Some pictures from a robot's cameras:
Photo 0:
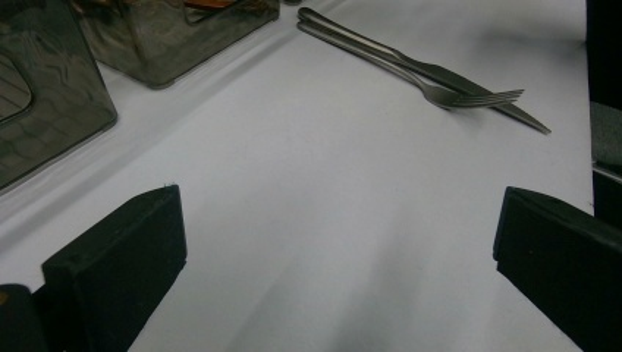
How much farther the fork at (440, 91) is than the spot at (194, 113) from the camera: 1.3 inches.
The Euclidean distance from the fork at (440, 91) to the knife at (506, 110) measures 1.9 inches.
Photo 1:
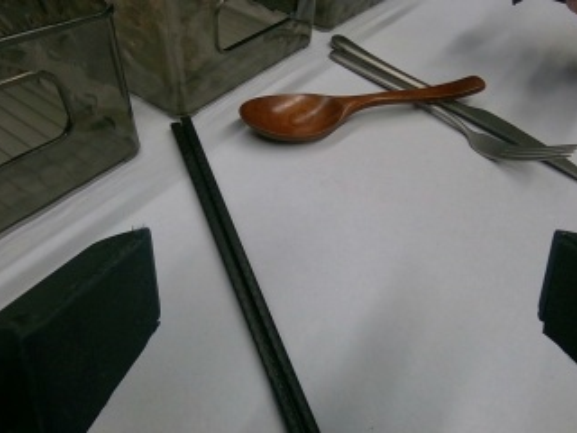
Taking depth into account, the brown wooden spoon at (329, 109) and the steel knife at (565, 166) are 6.3 inches apart.
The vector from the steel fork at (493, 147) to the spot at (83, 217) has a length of 9.7 inches.
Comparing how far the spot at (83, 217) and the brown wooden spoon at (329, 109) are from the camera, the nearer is the spot at (83, 217).
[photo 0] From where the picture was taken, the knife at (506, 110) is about 9.0 inches away.
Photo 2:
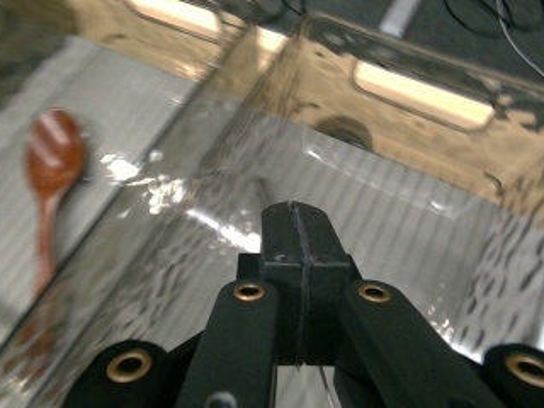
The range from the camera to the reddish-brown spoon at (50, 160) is 9.4 inches.
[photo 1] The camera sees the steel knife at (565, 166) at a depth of 9.6 inches.
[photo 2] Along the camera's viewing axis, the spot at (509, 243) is 7.8 inches out.
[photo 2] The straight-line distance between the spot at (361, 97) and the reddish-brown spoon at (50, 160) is 8.3 inches.
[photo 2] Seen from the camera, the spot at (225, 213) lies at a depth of 9.6 inches.
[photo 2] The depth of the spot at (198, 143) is 8.5 inches.
